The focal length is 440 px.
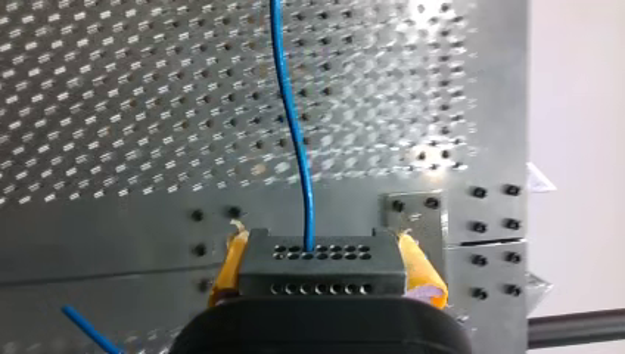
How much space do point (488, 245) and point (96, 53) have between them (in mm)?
366

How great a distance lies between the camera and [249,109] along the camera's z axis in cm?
36.7

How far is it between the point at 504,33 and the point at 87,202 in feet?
1.227

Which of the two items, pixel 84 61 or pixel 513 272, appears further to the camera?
pixel 513 272

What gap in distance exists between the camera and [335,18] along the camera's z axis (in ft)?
1.189

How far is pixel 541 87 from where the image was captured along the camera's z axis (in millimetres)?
391

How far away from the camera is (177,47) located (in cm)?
35.9

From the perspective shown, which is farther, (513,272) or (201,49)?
(513,272)

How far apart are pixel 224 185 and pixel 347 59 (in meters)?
0.146

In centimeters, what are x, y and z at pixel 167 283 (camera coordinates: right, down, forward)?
(-12.6, 8.1, 38.0)

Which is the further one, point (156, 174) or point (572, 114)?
point (572, 114)

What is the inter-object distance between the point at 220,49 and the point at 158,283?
203 millimetres

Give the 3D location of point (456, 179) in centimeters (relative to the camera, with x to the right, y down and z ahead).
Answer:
(12.3, -0.9, 38.5)

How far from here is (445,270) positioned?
15.41 inches

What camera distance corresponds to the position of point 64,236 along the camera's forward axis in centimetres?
37.0

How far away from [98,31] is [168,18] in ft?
0.186

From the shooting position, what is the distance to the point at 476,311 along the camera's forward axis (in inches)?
15.73

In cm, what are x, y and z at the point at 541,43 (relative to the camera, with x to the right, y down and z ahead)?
(19.6, -12.6, 38.4)

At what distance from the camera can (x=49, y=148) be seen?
36.2 cm

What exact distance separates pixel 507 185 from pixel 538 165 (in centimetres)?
4.3

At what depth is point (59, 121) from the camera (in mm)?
360
